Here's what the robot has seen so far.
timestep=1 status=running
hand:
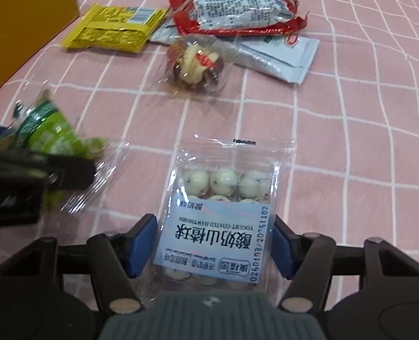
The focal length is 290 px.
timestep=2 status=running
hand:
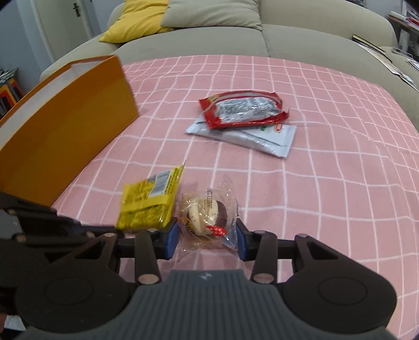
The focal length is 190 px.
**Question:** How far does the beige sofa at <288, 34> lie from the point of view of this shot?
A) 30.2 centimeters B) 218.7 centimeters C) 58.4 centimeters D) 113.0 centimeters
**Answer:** C) 58.4 centimeters

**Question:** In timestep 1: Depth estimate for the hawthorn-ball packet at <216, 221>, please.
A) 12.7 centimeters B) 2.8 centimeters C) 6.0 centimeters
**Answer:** A) 12.7 centimeters

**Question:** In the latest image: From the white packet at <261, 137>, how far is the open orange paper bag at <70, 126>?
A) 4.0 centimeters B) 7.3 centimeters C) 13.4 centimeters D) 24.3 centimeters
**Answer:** D) 24.3 centimeters

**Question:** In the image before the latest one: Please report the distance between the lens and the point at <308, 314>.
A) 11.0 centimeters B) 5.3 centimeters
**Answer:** B) 5.3 centimeters

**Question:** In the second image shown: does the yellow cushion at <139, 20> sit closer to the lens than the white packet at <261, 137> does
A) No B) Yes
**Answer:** A) No

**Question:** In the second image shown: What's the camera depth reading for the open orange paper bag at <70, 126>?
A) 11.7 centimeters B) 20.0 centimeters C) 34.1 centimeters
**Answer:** B) 20.0 centimeters

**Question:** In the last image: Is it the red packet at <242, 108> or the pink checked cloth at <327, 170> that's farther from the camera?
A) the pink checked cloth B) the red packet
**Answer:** B) the red packet

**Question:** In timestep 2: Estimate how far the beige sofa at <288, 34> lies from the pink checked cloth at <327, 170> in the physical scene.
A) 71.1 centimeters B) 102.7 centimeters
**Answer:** A) 71.1 centimeters

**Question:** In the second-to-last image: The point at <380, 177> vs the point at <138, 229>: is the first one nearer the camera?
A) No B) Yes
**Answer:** A) No

